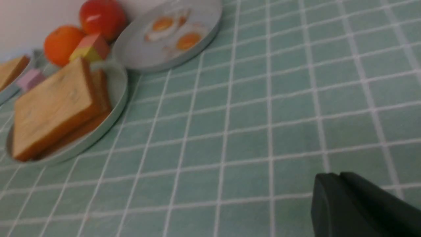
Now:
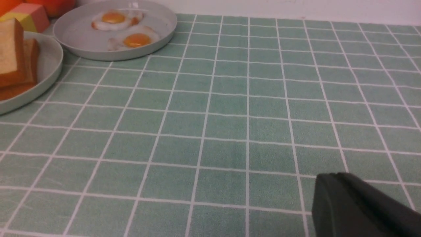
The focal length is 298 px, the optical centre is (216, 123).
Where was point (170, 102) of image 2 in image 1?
[231, 96]
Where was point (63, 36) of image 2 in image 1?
[123, 58]
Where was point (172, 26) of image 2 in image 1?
[218, 13]
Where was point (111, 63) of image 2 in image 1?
[169, 71]
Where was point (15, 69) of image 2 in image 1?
[90, 103]
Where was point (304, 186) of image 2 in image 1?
[396, 158]
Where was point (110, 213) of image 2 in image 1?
[197, 221]
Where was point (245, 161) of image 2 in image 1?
[318, 141]
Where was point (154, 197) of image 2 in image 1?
[233, 199]
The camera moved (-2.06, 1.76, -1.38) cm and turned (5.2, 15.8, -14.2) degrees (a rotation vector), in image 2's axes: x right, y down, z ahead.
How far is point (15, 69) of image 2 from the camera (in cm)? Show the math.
Same point in image 1: (90, 103)
Lens distortion: small
Corrected for the turn = (90, 103) rotated by (-5.2, -15.8, 14.2) degrees = (-13, 82)
Shift in x = -13 - 15 = -28 px
Pixels from centre = -13 - 216 = -229 px
Depth = (focal length · move right - pixels from centre · move ahead) / shift = (298 · (-2.06) - (-229) · (-1.38)) / (-28) = (-613.88 - 316.02) / (-28) = -929.9 / (-28) = 33.2 cm
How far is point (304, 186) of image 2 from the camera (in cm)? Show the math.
Same point in image 1: (396, 158)
Lens distortion: small
Corrected for the turn = (396, 158) rotated by (-5.2, -15.8, 14.2) degrees = (285, 210)
Shift in y = 210 - 186 = 24 px
Pixels from centre = 210 - 123 = 87 px
Depth = (focal length · move down - pixels from centre · move ahead) / shift = (298 · 1.76 - 87 · (-1.38)) / 24 = (524.48 - (-120.06)) / 24 = 644.54 / 24 = 26.9 cm
